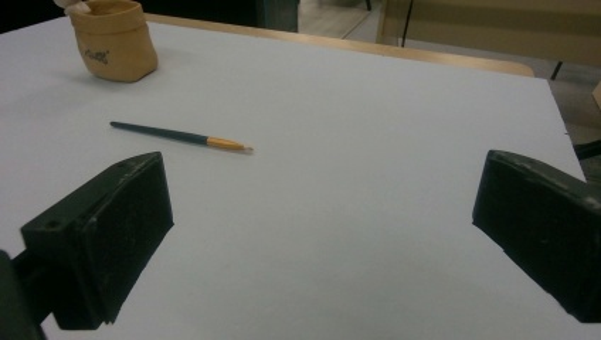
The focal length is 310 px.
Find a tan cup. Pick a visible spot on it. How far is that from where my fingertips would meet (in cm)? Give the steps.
Where the fingertips would meet: at (324, 187), depth ≈ 11.2 cm
Tan cup: at (118, 53), depth ≈ 34.9 cm
Forward = object depth - fingertip depth = 34.9 - 11.2 = 23.7 cm
Right of the fingertips ≈ -21.6 cm
Down from the fingertips ≈ -14.0 cm
Distance = √(forward² + right² + down²) = √(23.7² + (-21.6)² + (-14.0)²) = 35.0 cm
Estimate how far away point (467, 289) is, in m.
0.171
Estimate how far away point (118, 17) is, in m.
0.330
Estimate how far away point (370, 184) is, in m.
0.237
